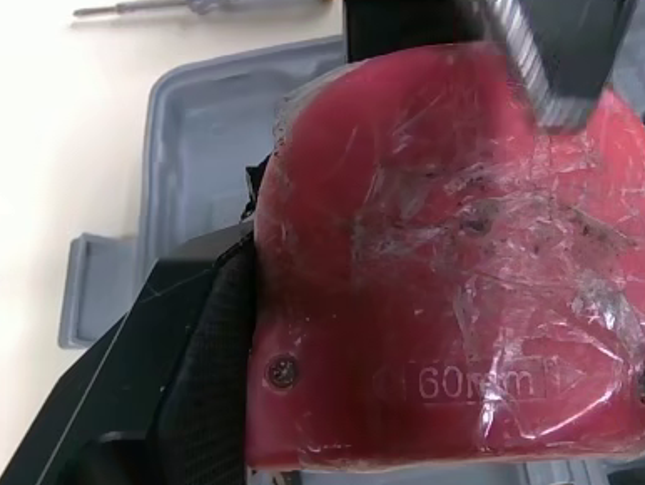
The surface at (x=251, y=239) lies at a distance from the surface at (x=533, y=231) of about 1.5 inches.
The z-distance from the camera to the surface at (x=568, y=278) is 3.1 inches.
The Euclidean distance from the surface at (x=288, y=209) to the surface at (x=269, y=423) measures 1.1 inches.
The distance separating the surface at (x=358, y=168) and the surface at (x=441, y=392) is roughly 1.2 inches.
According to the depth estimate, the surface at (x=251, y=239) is 3.6 inches from the camera.
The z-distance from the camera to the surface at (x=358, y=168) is 3.4 inches.
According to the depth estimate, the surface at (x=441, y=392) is 3.1 inches from the camera.
